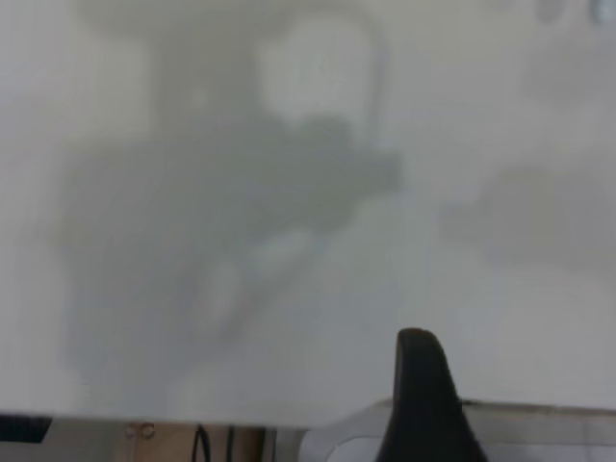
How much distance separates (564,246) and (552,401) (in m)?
0.099

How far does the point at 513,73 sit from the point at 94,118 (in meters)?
0.212

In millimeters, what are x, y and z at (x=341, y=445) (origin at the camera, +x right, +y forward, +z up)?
(15, 342, -120)

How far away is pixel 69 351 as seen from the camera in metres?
0.312

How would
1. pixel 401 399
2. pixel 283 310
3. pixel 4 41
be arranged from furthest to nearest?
pixel 283 310 > pixel 4 41 > pixel 401 399

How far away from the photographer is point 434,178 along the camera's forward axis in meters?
0.318

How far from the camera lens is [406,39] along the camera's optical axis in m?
0.297

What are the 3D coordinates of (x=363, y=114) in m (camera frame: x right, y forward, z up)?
(0.025, 0.303, 0.064)

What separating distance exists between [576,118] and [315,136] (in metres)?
0.142

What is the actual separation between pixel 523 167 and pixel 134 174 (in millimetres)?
205

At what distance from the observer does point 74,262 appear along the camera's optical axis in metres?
0.301

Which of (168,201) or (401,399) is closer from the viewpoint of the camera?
(401,399)

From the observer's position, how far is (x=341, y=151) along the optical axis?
0.306 meters

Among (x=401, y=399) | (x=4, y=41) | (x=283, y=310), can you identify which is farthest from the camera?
(x=283, y=310)

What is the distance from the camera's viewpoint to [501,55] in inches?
12.06

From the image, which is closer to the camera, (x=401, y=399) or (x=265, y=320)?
(x=401, y=399)

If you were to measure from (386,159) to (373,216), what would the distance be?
0.031 meters

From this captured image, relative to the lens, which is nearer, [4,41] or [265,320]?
[4,41]

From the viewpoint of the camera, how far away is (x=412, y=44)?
29.8 cm

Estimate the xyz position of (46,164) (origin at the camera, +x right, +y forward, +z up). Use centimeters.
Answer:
(-12.9, 28.7, 3.6)

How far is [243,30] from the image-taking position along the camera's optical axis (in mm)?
285

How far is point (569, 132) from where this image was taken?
1.058 ft

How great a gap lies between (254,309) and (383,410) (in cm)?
10.0
